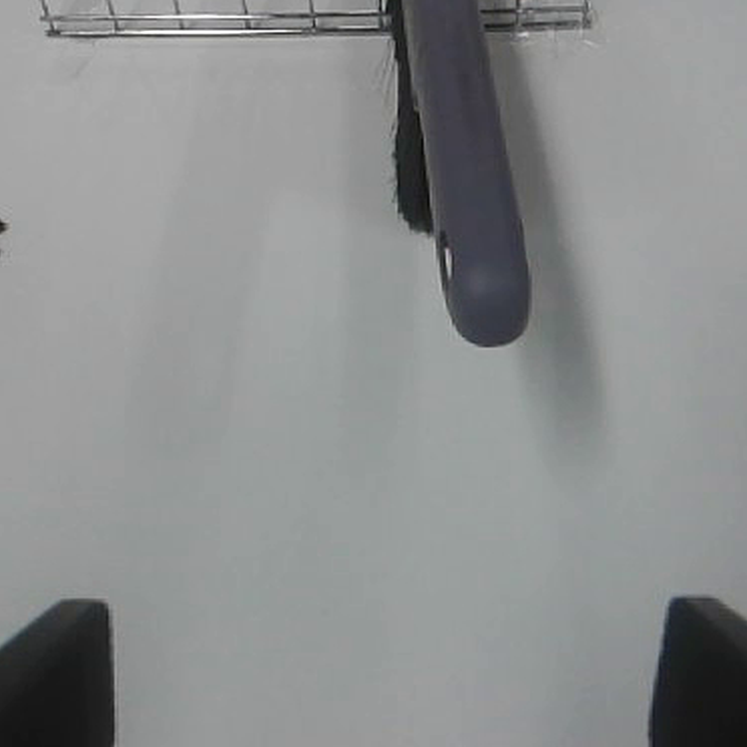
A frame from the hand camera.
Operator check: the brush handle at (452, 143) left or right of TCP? right
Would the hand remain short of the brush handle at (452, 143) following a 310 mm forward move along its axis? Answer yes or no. no
